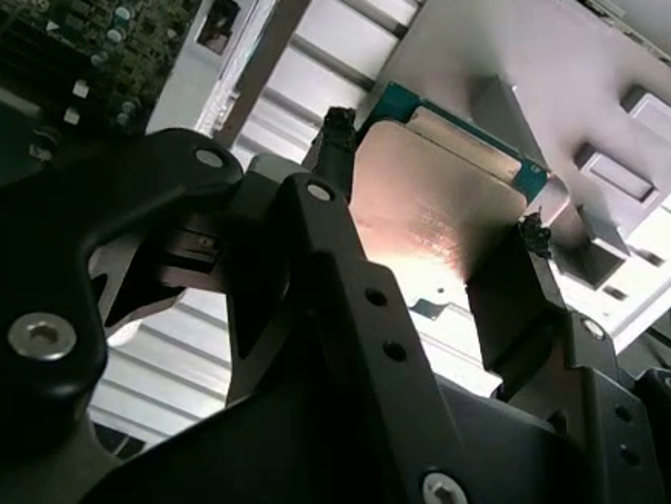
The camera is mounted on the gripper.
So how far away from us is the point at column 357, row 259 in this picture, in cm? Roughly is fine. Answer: Approx. 9 centimeters
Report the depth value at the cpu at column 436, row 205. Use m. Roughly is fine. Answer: Approx. 0.14 meters
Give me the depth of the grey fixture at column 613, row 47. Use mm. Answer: Approx. 362 millimeters
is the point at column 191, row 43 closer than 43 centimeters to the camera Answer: Yep
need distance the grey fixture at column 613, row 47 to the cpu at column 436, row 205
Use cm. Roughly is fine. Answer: Approx. 29 centimeters
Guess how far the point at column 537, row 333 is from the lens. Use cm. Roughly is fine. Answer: Approx. 12 centimeters
